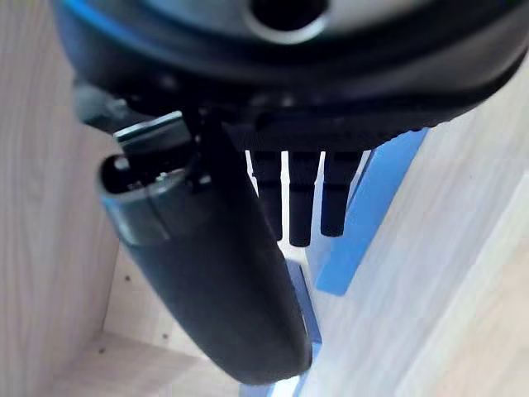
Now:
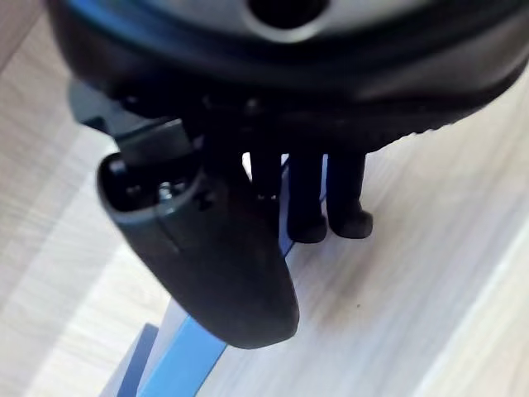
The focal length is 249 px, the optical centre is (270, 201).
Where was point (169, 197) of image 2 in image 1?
moved
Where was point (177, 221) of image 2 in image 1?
on the gripper
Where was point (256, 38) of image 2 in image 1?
on the gripper
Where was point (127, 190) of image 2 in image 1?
on the gripper
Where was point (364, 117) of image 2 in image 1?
on the gripper
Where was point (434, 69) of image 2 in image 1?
on the gripper
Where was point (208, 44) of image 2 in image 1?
on the gripper
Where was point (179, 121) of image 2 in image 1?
on the gripper
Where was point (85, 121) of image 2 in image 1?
on the gripper
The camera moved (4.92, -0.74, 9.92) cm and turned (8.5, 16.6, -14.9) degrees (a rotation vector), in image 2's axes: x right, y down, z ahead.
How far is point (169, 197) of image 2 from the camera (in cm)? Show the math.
Match in image 1: it moved, so can't triangulate
Depth ≈ 5.2 cm
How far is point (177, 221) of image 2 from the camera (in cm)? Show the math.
Match in image 1: it moves with the camera, so can't triangulate
Depth ≈ 5.3 cm
